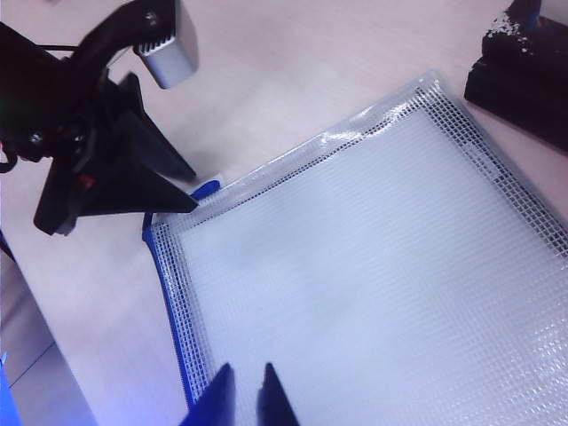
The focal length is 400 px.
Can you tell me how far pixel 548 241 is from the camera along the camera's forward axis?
0.219 meters

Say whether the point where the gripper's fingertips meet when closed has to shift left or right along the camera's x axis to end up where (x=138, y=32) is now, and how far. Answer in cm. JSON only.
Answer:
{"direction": "left", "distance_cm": 6.2}

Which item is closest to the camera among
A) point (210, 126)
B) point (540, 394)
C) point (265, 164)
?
point (540, 394)

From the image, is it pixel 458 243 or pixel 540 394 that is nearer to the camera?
pixel 540 394

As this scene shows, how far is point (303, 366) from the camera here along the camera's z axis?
9.23 inches

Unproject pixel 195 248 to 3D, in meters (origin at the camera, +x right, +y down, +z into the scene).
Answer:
(-0.068, 0.026, 0.294)

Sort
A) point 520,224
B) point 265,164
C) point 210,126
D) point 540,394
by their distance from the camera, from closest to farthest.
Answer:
point 540,394
point 520,224
point 265,164
point 210,126

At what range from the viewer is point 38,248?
348 mm

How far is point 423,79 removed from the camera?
0.952ft

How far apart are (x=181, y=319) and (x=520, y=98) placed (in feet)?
0.827

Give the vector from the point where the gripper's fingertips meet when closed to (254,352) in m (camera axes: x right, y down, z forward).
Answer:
(-0.012, 0.049, 0.152)

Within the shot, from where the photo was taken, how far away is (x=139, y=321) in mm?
284

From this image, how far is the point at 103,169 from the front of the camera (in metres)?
0.219

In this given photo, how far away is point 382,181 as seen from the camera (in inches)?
10.50

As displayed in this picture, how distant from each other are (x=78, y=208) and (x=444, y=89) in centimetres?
24.4

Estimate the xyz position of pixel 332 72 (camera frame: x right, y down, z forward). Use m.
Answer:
(0.034, -0.111, 0.322)

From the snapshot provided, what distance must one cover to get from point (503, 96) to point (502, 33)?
0.036 metres

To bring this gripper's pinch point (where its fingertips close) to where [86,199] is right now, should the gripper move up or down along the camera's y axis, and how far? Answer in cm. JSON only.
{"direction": "up", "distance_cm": 4.4}

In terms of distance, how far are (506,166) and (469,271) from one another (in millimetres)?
69

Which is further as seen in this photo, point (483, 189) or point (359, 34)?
point (359, 34)

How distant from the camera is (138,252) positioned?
1.018ft

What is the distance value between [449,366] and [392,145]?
14.2 centimetres

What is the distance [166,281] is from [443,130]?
21.7cm

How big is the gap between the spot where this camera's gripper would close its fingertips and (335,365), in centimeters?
14.6

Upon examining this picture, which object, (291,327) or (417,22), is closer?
(291,327)

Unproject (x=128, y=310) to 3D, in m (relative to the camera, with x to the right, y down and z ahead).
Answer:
(-0.115, 0.071, 0.291)

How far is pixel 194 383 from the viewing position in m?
0.251
